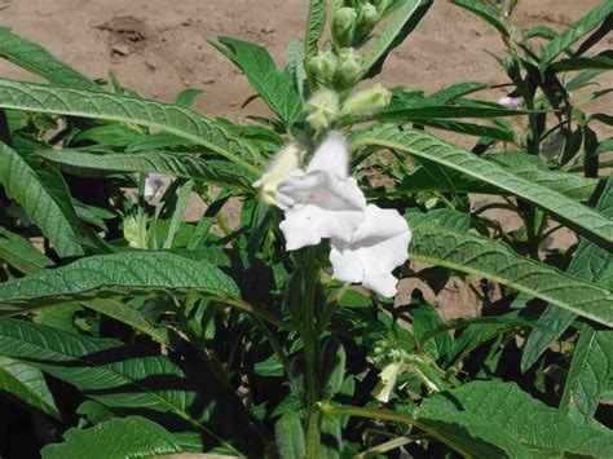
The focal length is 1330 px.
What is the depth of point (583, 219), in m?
0.345
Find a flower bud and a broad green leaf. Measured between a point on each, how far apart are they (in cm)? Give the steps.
Flower bud: pixel (279, 170), depth ≈ 35.9 cm
Broad green leaf: pixel (157, 163), depth ≈ 36.7 cm
Difference across the image ≈ 3.4 cm
Depth difference = 36.7 - 35.9 = 0.8 cm
Straight-line distance = √(difference across the image² + depth difference²) = √(3.4² + 0.8²) = 3.5 cm
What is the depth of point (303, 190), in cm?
35.1
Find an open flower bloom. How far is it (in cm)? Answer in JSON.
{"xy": [321, 198], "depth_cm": 35.2}
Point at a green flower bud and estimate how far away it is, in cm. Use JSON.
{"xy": [366, 101], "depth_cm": 36.2}
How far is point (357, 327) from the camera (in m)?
0.483
